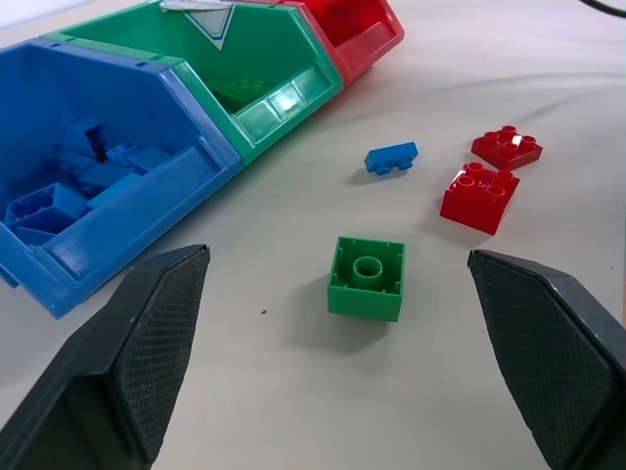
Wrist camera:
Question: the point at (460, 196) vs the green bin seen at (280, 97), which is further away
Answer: The green bin seen at (280, 97)

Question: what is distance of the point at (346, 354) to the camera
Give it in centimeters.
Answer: Approximately 16.9 cm

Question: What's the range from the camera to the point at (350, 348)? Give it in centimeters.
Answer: Approximately 17.1 cm

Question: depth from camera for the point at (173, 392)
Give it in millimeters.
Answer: Approximately 76 mm

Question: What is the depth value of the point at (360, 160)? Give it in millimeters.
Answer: Approximately 269 mm

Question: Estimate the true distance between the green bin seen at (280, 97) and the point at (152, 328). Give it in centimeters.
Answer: Approximately 22.9 cm

